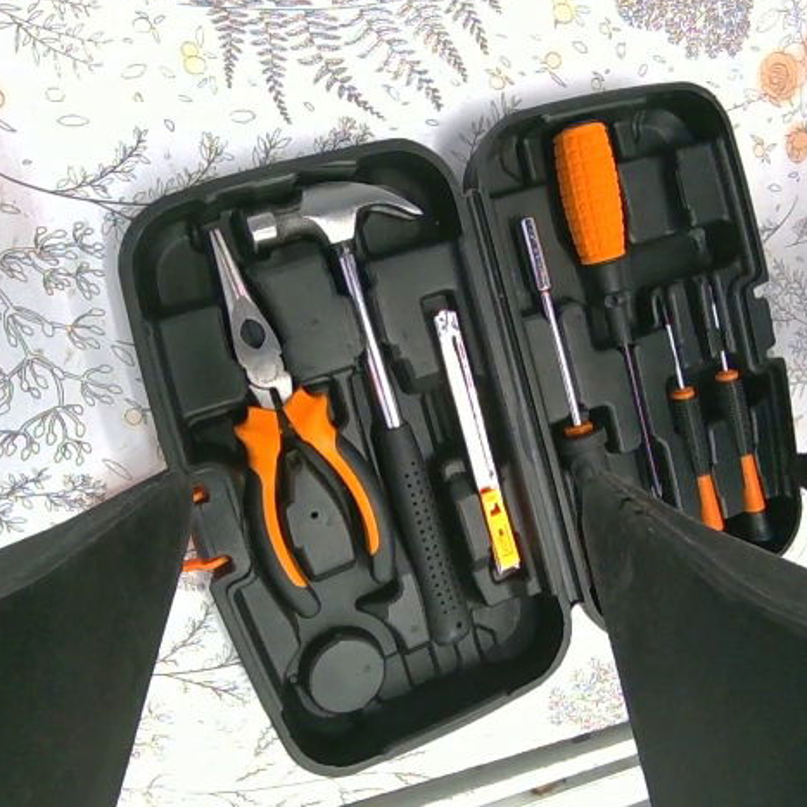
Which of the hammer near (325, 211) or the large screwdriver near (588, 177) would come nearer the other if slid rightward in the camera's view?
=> The hammer
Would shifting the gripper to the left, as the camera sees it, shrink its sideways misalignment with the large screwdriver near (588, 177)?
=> No
